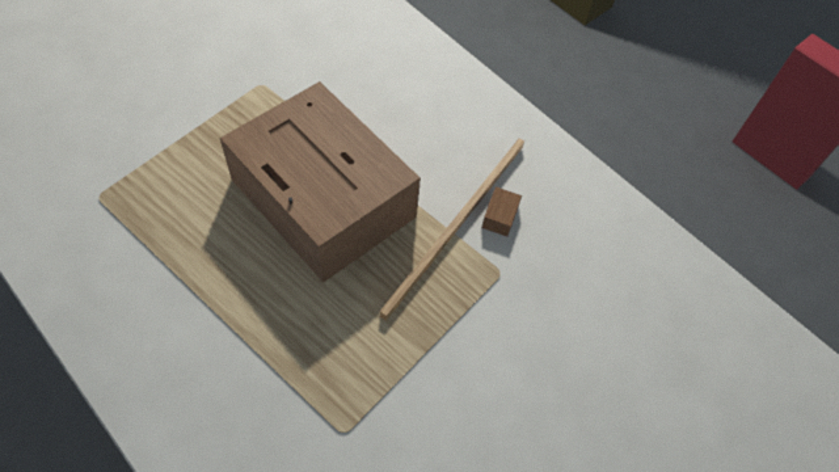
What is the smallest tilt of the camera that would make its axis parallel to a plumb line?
32°.

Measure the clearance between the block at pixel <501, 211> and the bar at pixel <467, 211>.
0.3 inches.

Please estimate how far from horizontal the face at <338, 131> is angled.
0°.

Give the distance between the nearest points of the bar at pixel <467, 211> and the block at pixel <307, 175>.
1.6 inches.

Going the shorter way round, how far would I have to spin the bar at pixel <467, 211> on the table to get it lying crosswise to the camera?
56°.

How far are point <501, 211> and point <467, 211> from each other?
1.5 inches.

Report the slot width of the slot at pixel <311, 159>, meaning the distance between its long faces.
1.2 inches.

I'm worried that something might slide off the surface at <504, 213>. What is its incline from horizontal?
0°.

